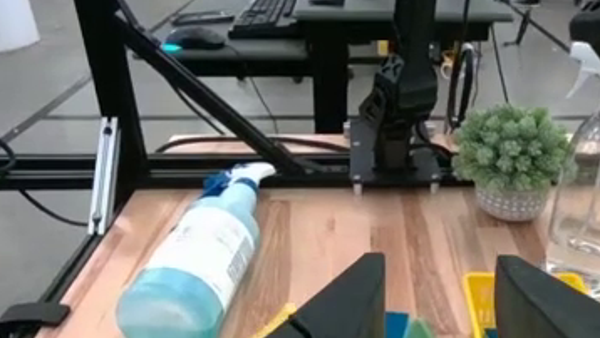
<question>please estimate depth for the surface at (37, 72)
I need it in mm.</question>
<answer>About 4014 millimeters from the camera.</answer>
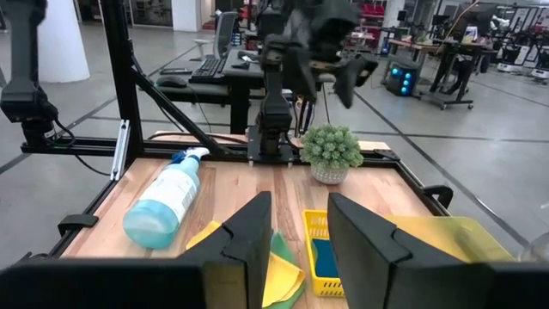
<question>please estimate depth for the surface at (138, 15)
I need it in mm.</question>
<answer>About 6120 millimeters from the camera.</answer>
